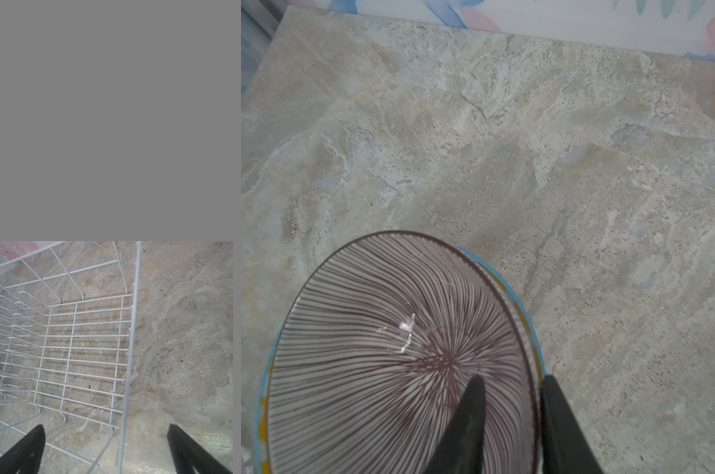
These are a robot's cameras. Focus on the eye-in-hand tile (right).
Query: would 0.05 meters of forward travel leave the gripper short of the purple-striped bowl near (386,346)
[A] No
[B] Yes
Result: A
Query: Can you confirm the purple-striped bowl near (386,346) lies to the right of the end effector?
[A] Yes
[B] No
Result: B
